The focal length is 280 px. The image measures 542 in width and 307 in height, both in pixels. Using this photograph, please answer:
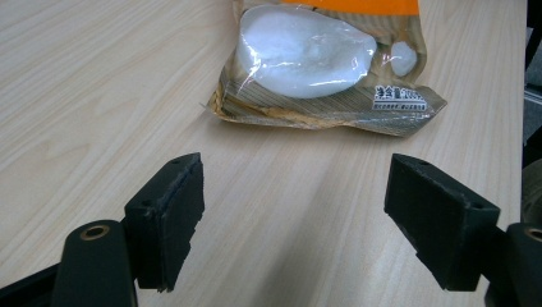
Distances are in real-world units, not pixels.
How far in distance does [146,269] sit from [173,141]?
111mm

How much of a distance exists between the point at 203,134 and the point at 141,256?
0.368 feet

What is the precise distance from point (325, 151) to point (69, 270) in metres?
0.140

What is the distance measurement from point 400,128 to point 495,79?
112 mm

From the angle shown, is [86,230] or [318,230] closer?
[86,230]

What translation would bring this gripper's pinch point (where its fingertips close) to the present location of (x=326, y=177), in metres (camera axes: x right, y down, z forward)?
(0.023, 0.006, 0.048)

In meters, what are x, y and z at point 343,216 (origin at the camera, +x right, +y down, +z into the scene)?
(0.039, 0.034, 0.150)

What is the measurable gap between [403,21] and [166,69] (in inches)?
7.03

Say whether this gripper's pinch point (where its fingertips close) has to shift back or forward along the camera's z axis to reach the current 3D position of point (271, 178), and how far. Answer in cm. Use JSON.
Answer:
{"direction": "forward", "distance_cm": 4.6}

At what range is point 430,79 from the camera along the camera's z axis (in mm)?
208

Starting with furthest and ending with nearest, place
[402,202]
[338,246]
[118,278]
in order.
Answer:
[338,246] → [402,202] → [118,278]

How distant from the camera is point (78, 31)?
21.6 cm

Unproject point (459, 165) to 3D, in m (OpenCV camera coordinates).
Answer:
(0.116, 0.007, 0.170)

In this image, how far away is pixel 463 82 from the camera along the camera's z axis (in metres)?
0.208

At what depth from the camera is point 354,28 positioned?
19.5 cm

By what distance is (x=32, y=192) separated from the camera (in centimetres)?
14.7

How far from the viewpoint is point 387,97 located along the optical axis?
163 millimetres

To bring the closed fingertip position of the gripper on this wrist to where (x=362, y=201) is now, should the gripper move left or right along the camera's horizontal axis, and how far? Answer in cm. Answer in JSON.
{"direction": "right", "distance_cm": 4.1}

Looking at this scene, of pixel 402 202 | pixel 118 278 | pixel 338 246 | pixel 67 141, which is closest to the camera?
pixel 118 278

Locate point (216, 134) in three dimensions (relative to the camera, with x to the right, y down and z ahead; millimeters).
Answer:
(-34, -12, 173)

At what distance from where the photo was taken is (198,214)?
0.299 feet

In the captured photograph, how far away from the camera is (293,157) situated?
167mm

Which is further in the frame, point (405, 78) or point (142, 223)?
point (405, 78)

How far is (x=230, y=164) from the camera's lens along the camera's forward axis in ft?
0.534

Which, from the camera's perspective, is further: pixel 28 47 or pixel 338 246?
pixel 28 47

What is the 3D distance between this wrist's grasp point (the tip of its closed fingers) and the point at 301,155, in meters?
0.056

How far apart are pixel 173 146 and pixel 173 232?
10.5 centimetres
